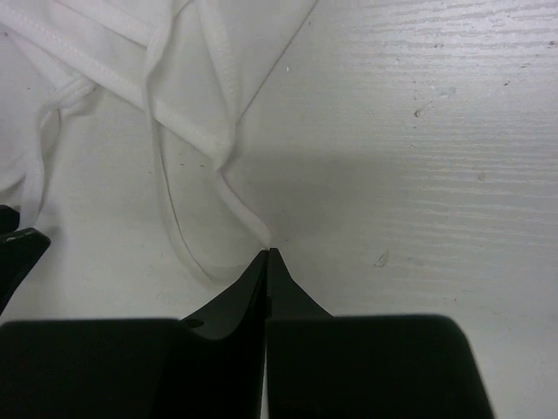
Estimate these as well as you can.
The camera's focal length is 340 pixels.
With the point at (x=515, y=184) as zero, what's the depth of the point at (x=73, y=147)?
46 mm
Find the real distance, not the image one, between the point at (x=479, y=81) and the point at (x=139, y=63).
137 mm
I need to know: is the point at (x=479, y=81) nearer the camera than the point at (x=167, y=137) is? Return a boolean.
true
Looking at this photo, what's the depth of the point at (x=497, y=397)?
148 mm
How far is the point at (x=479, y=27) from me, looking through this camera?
116 mm
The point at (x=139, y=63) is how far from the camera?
150 mm
